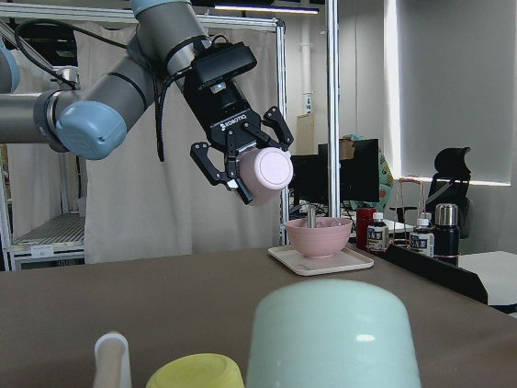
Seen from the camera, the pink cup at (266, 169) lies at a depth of 21.9 inches.
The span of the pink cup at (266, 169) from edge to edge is 2.7 inches.
